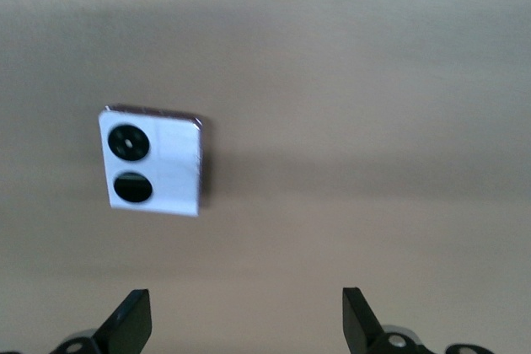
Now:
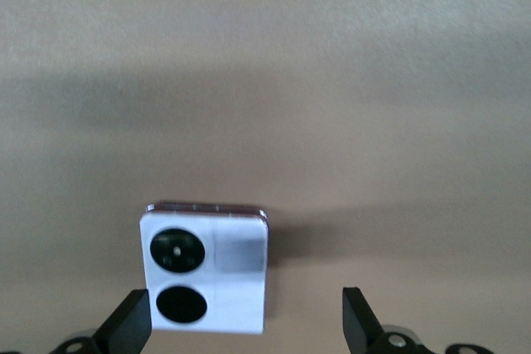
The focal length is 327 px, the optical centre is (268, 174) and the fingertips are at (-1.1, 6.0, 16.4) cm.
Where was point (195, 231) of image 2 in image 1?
[143, 128]
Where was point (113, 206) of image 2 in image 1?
[78, 105]
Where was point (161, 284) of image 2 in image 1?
[116, 169]
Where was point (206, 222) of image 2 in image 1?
[150, 121]
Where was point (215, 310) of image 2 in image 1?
[158, 193]
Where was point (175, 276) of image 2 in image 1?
[127, 163]
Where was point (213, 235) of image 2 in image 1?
[156, 132]
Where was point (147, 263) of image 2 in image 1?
[106, 151]
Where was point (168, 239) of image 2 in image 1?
[122, 133]
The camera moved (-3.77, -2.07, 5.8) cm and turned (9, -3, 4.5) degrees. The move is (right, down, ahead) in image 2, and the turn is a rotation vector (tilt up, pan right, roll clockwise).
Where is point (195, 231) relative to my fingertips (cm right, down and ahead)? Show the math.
Same point in image 1: (143, 128)
Lens distortion: small
Corrected for the turn = (143, 128) rotated by (-9, 3, -4.5) degrees = (162, 189)
Parallax in y = 189 − 231 = -42 px
Pixels from centre = 189 − 174 = 15 px
Depth = (focal length × move down − pixels from centre × move ahead) / parallax = (327 × (-2.07) − 15 × 5.8) / (-42) = (-676.89 − 87) / (-42) = -763.89 / (-42) = 18.2 cm
Right of the camera = (x − centre x) × depth / focal length = (195 − 268) × 18.2 / 327 = -4.1 cm
Down from the camera = (y − centre y) × depth / focal length = (231 − 174) × 18.2 / 327 = 3.2 cm
From the fingertips = (right, down, depth) − fingertips = (-4.1, 3.2, 18.2) − (-1.1, 6.0, 16.4) = (-3.0, -2.8, 1.8) cm
If I closed now, would that point be between the fingertips? no
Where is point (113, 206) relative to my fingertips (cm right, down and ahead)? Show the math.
Same point in image 1: (78, 105)
Lens distortion: small
Corrected for the turn = (78, 105) rotated by (-9, 3, -4.5) degrees = (101, 172)
Parallax in y = 172 − 206 = -34 px
Pixels from centre = 172 − 174 = -2 px
Depth = (focal length × move down − pixels from centre × move ahead) / parallax = (327 × (-2.07) − (-2) × 5.8) / (-34) = (-676.89 − (-11.6)) / (-34) = -665.29 / (-34) = 19.6 cm
Right of the camera = (x − centre x) × depth / focal length = (113 − 268) × 19.6 / 327 = -9.3 cm
Down from the camera = (y − centre y) × depth / focal length = (206 − 174) × 19.6 / 327 = 1.9 cm
From the fingertips = (right, down, depth) − fingertips = (-9.3, 1.9, 19.6) − (-1.1, 6.0, 16.4) = (-8.2, -4.1, 3.2) cm
If I closed now, would that point be between the fingertips? no
